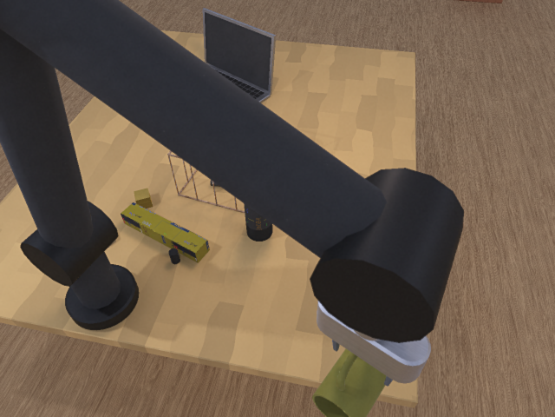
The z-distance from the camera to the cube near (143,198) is 104 centimeters.
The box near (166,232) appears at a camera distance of 96 centimeters.
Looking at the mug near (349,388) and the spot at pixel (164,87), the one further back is the mug near (349,388).
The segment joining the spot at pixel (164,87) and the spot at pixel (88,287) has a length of 56 centimeters.
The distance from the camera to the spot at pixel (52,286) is 91 centimeters.
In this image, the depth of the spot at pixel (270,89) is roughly 136 centimeters.
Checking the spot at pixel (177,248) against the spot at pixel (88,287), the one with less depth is the spot at pixel (88,287).
